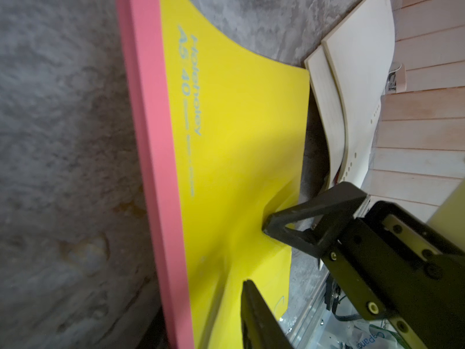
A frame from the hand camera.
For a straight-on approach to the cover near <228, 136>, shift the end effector 0.3 in to the right and 2.4 in up.
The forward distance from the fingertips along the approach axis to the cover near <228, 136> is 1.3 in.
